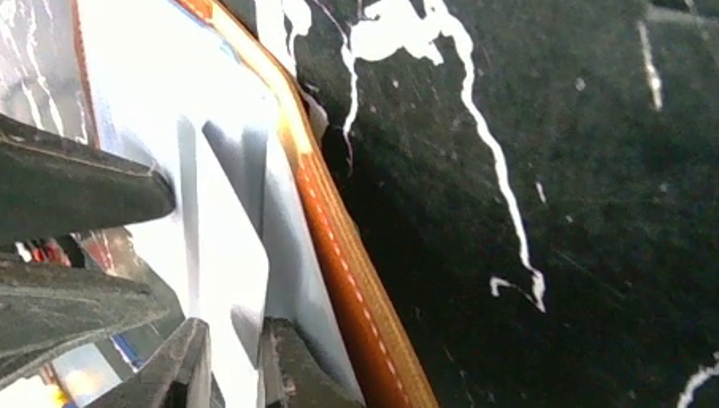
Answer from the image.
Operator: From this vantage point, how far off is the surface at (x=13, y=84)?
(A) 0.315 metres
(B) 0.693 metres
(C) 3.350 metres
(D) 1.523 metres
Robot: (A) 0.315 metres
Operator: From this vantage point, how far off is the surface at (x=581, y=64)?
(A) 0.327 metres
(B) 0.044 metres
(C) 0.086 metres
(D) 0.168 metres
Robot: (C) 0.086 metres
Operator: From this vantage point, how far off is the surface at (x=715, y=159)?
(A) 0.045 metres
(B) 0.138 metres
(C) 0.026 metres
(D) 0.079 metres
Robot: (D) 0.079 metres
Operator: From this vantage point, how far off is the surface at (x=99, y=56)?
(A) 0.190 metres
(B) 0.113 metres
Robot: (A) 0.190 metres
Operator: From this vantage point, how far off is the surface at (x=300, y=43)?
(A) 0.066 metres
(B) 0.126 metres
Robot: (B) 0.126 metres
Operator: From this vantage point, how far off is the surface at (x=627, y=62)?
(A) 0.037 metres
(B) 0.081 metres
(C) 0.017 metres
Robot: (B) 0.081 metres
